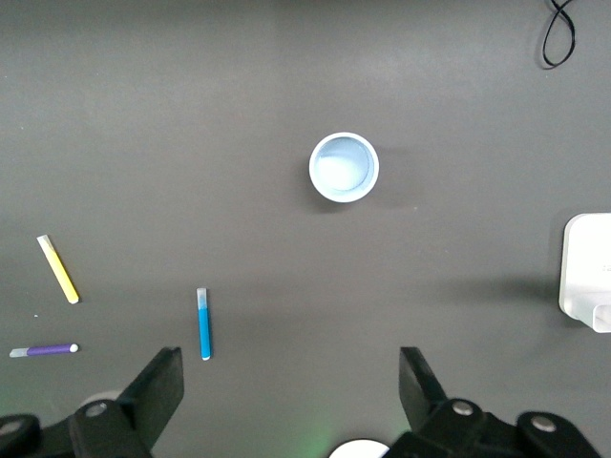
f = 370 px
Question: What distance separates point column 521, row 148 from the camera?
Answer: about 54.7 centimetres

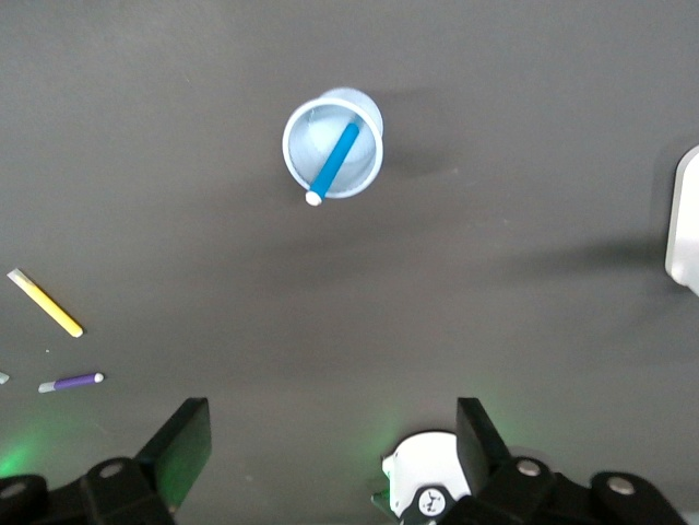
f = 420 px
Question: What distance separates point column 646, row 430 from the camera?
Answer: about 63.8 centimetres

